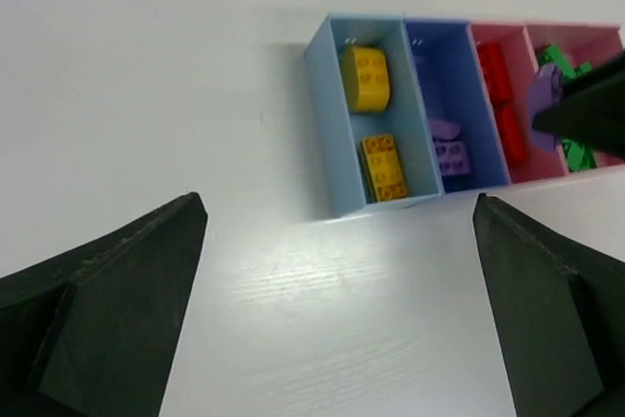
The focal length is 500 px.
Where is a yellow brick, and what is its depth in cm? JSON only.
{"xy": [364, 72], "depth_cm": 46.1}
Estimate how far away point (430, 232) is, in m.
0.489
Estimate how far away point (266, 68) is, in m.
0.469
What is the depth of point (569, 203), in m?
0.573
